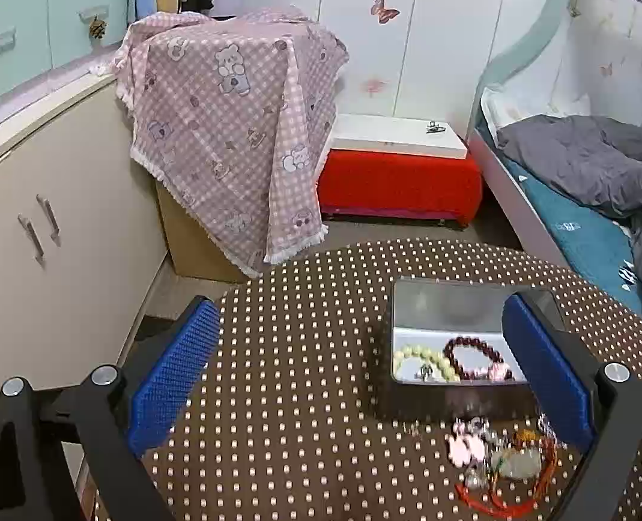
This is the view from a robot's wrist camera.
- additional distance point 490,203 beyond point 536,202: 60 centimetres
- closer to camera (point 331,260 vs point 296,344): Point 296,344
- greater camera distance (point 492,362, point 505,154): Point 505,154
